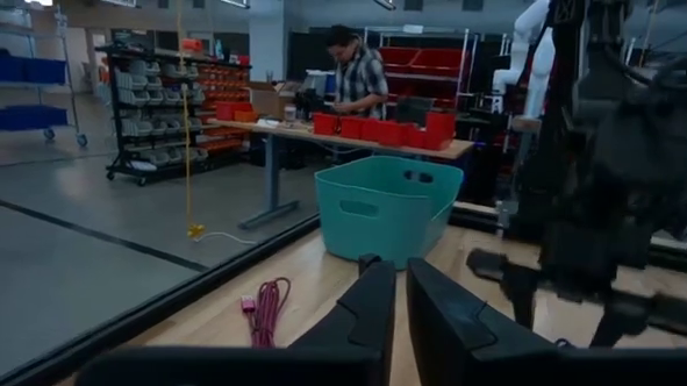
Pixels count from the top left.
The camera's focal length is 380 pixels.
Robot, how far are your fingertips from the teal bin at [386, 195] in m? Roughly is fine. Format: JSON
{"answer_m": 0.39}
